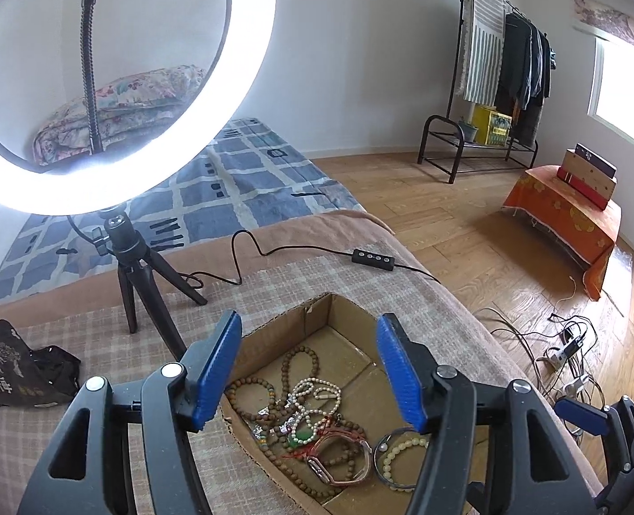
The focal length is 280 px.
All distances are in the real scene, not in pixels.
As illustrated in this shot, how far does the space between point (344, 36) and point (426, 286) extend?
1.54 m

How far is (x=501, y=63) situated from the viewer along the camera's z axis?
1264 mm

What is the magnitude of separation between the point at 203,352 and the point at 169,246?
455 mm

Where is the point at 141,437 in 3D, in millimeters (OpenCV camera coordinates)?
(-185, 196, 202)

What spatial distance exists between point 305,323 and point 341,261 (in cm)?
16.0

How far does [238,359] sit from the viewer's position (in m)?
0.26

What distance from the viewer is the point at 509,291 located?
2.828 ft

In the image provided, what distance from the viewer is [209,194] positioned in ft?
2.07

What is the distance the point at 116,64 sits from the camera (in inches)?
31.26

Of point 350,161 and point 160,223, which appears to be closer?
point 160,223

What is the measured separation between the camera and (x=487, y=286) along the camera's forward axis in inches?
34.53

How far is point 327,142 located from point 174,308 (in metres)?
1.55

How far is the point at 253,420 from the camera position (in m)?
0.23

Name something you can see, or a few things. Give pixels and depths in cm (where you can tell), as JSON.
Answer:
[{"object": "black bag", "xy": [2, 367]}, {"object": "white pearl necklace", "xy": [315, 389]}, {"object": "red strap", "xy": [341, 461], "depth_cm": 20.9}, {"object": "dark bangle", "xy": [399, 456]}, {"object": "open cardboard box", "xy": [350, 309], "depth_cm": 29.9}, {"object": "black tripod", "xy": [136, 269], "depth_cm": 21.0}]

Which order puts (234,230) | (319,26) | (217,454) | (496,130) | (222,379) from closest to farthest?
(222,379) → (217,454) → (234,230) → (319,26) → (496,130)

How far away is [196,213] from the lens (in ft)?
1.82

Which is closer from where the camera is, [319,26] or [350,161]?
[319,26]

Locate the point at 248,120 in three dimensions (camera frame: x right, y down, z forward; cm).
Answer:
(-34.2, -68.7, 123.2)
